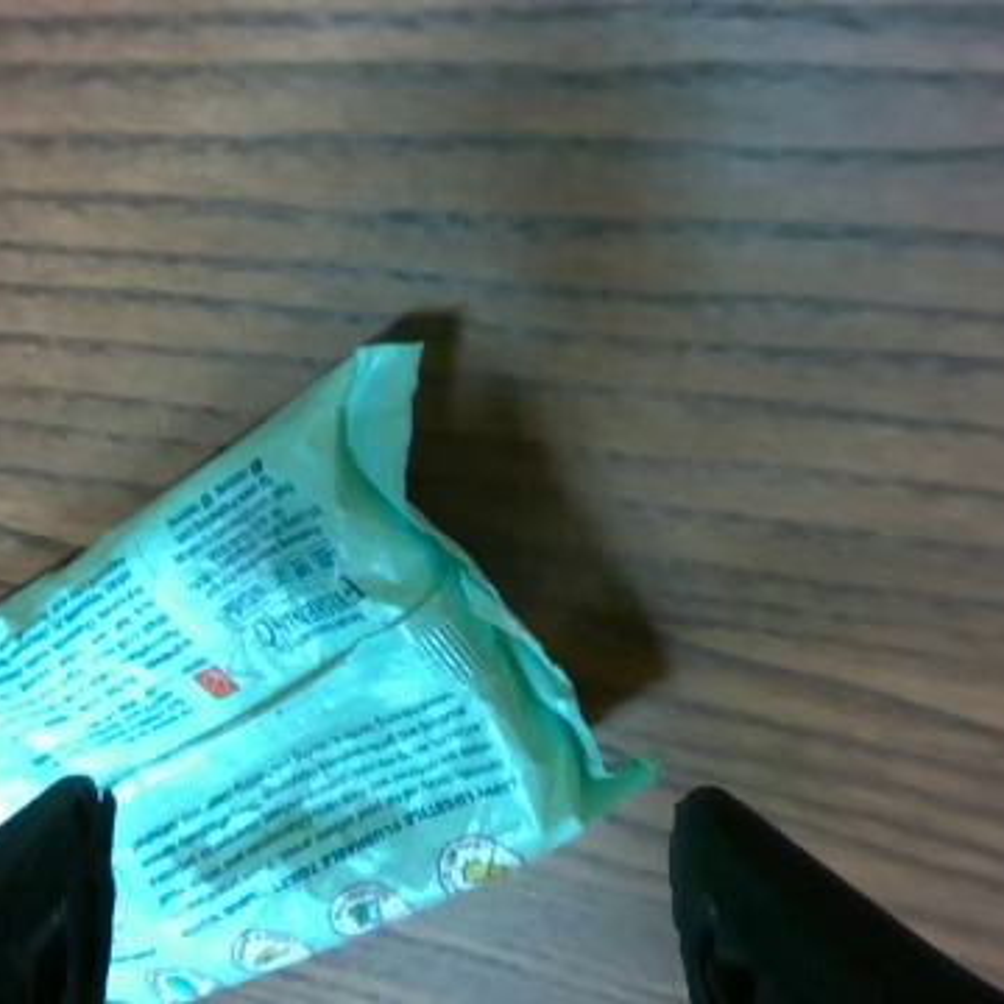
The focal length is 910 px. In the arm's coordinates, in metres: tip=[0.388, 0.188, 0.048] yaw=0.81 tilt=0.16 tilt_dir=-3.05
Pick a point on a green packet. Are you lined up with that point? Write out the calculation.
Green packet: pixel (271, 665)
Spot straight below the gripper: (441, 690)
Offset right in the picture ≈ -0.023 m
Offset up in the picture ≈ 0.001 m
Picture right, in the arm's axes = (cos(yaw), sin(yaw)) = (cos(0.81), sin(0.81)) = (0.689, 0.724)
Picture up, in the arm's axes = (-sin(yaw), cos(yaw)) = (-0.724, 0.689)
Move = offset right × picture right + offset up × picture up = -0.023 × (0.689, 0.724) + 0.001 × (-0.724, 0.689) = (-0.017, -0.016) m
New position = tip + move = (0.388, 0.188) + (-0.017, -0.016) = (0.371, 0.172) m
Distance to move = √((-0.017)² + (-0.016)²) = 0.023 m
Lined up (within 0.02 m)? 0.023 ≥ 0.02, so no
